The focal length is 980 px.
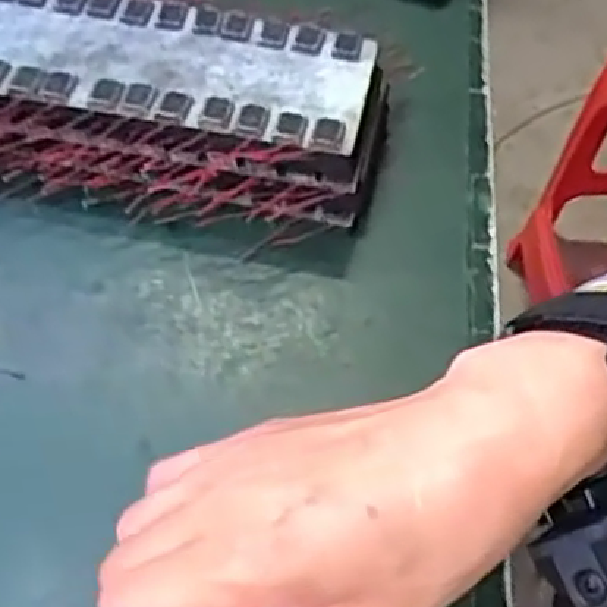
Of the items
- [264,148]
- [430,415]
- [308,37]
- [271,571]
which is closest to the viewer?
[271,571]

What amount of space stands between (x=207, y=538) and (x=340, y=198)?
200mm

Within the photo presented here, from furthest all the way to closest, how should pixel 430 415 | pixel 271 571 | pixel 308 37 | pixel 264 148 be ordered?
pixel 308 37, pixel 264 148, pixel 430 415, pixel 271 571

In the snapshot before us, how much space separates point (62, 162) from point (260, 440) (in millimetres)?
196

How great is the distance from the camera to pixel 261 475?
27.4cm

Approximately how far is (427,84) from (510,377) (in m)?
0.254

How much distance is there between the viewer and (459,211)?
453mm

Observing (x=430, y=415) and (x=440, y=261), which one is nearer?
(x=430, y=415)

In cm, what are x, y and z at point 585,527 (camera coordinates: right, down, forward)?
(8.8, 7.0, 29.9)

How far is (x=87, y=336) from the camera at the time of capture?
1.314 ft

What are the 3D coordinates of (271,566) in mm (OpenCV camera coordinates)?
(-8, 69, 252)

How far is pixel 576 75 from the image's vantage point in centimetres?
163.8

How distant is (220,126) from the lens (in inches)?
16.41

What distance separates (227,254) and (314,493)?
17.8 cm

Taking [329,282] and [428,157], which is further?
[428,157]

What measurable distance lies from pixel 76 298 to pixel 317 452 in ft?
0.561

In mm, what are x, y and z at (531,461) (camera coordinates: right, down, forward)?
(64, 44, 271)

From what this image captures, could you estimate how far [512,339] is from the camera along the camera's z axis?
1.012 feet

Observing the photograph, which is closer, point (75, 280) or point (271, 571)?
point (271, 571)

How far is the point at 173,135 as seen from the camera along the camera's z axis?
0.419 meters

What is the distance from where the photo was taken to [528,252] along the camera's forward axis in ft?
4.446

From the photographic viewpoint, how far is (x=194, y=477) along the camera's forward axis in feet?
0.963

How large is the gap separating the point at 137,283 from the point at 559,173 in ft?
3.105
